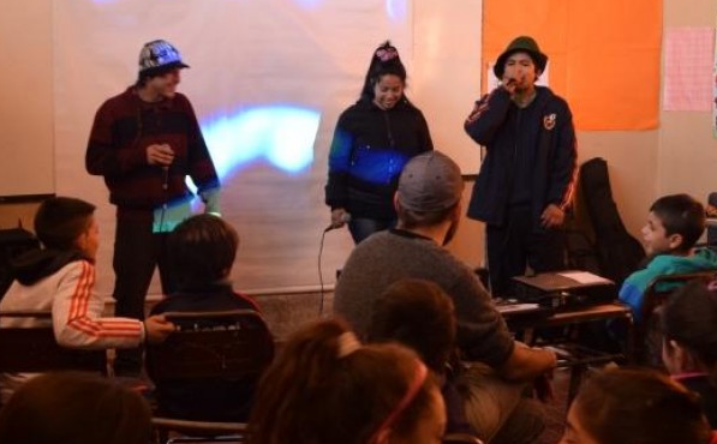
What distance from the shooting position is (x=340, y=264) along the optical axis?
6.73m

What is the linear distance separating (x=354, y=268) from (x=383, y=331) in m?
0.59

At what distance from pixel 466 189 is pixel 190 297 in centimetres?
409

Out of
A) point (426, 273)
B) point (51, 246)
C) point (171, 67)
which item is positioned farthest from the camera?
point (171, 67)

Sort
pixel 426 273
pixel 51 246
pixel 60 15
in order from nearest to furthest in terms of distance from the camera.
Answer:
pixel 426 273
pixel 51 246
pixel 60 15

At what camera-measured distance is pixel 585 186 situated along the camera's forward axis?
7.17 metres

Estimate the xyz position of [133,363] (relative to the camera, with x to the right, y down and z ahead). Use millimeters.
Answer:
(-1016, 639, 5291)

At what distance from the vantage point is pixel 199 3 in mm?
6329

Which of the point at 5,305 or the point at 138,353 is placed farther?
the point at 138,353

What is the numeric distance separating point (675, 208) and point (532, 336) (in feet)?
2.21

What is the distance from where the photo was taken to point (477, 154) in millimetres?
7003

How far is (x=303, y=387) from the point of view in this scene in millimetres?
1598

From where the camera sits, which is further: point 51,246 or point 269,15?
point 269,15

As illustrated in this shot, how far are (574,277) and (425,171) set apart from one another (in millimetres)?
969

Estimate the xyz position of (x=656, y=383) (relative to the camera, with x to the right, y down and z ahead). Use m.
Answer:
(0.44, 0.24, 1.65)

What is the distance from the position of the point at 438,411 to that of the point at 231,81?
16.4ft

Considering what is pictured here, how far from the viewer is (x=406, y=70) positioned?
6724 millimetres

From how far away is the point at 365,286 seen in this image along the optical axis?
300cm

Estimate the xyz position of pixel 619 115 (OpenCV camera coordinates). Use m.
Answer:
(1.72, -0.70, 7.36)

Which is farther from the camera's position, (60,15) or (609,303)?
(60,15)

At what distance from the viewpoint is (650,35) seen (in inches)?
290

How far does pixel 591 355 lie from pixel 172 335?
1.67m

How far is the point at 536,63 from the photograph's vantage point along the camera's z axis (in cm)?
538
